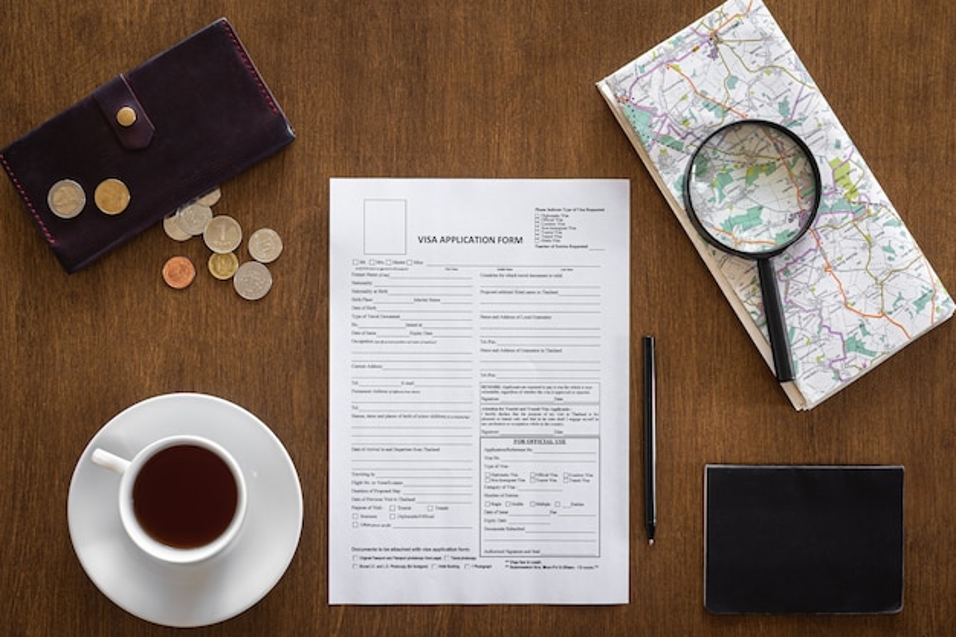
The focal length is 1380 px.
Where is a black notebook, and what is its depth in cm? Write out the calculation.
Location: (804, 538)
Opposite edges: (704, 538), (901, 539)
Span in pixels = √((901 − 704)² + (539 − 538)²) = 197 px
Physical span ≈ 13.9 cm
Depth = focal length × physical span ÷ span in pixels = 1380 × 13.9 ÷ 197 = 97.4 cm
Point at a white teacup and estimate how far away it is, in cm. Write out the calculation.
Location: (179, 497)
Opposite edges: (93, 454), (240, 527)
Span in pixels = √((240 − 93)² + (527 − 454)²) = 164 px
Physical span ≈ 10.9 cm
Depth = focal length × physical span ÷ span in pixels = 1380 × 10.9 ÷ 164 = 91.7 cm
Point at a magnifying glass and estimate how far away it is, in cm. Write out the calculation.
Location: (755, 205)
Opposite edges: (739, 122), (785, 379)
Span in pixels = √((785 − 739)² + (379 − 122)²) = 261 px
Physical span ≈ 17.9 cm
Depth = focal length × physical span ÷ span in pixels = 1380 × 17.9 ÷ 261 = 94.6 cm
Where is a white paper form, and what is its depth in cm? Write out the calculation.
Location: (478, 390)
Opposite edges: (475, 601), (481, 182)
Span in pixels = √((481 − 475)² + (601 − 182)²) = 419 px
Physical span ≈ 29.5 cm
Depth = focal length × physical span ÷ span in pixels = 1380 × 29.5 ÷ 419 = 97.2 cm
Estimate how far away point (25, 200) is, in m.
0.95
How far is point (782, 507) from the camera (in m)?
0.97
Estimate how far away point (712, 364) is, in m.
0.98
